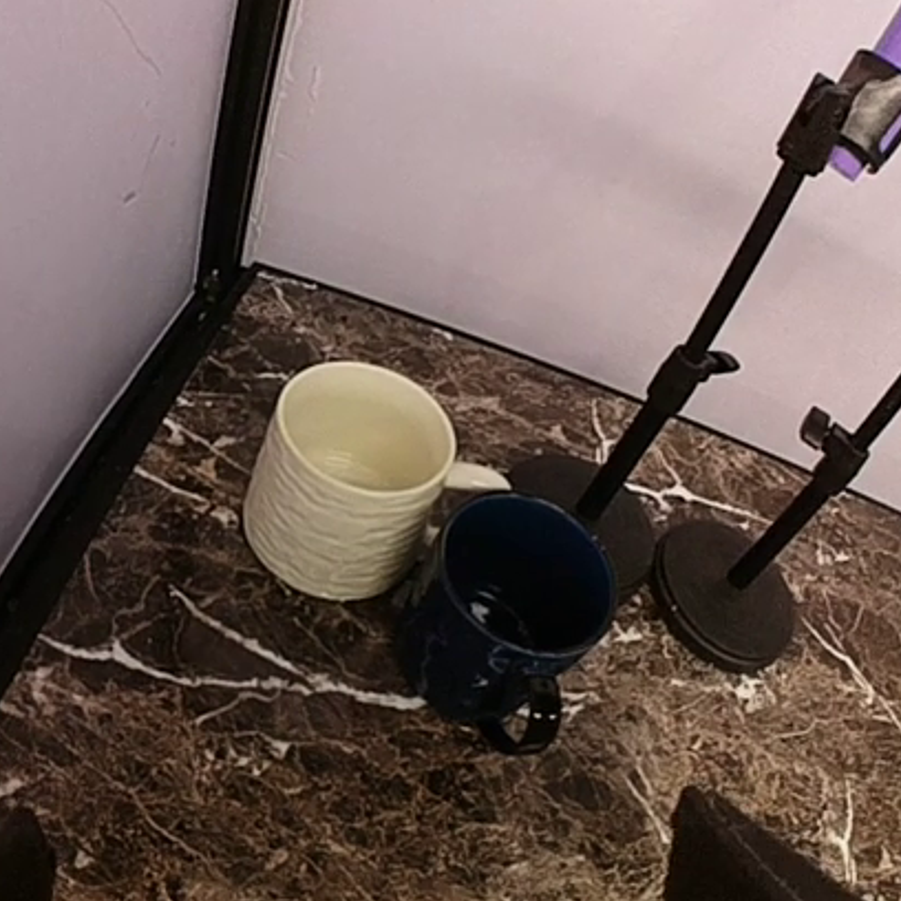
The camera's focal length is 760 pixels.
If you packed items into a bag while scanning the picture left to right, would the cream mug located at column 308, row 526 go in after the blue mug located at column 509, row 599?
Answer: No
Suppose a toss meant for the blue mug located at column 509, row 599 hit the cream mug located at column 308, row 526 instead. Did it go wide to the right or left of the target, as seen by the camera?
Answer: Left
